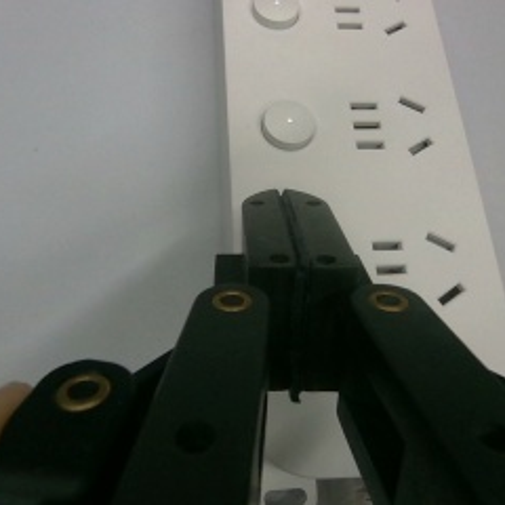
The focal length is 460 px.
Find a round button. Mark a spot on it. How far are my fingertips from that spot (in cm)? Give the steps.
Where the fingertips would meet: pixel (289, 260), depth ≈ 11.2 cm
Round button: pixel (287, 125), depth ≈ 12.6 cm
Forward = object depth − fingertip depth = 12.6 − 11.2 = 1.4 cm
Right of the fingertips ≈ 0.1 cm
Down from the fingertips ≈ -3.7 cm
Distance = √(forward² + right² + down²) = √(1.4² + 0.1² + (-3.7)²) = 4.0 cm
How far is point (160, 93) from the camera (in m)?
0.167
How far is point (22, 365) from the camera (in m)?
0.132
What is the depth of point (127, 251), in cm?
14.5
